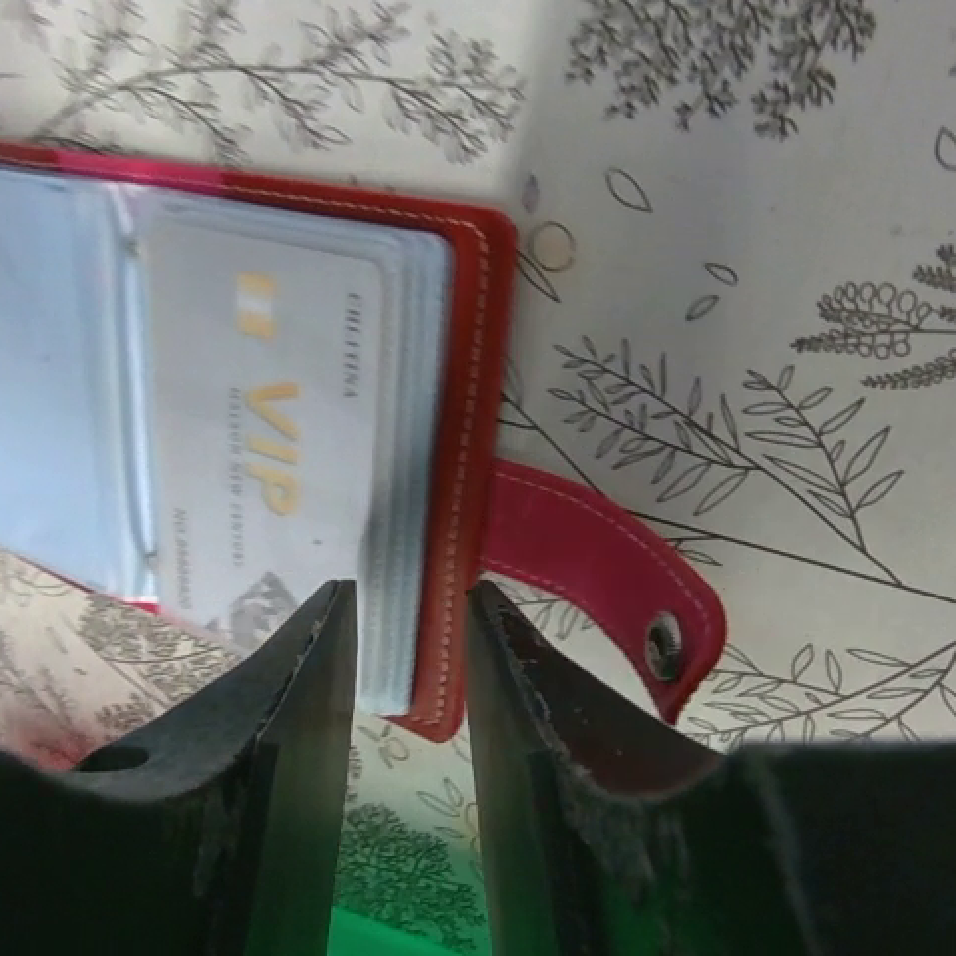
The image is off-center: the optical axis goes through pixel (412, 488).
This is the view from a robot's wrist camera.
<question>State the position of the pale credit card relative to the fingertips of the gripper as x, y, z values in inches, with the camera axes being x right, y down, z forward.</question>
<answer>(-1.0, -2.0, 0.1)</answer>
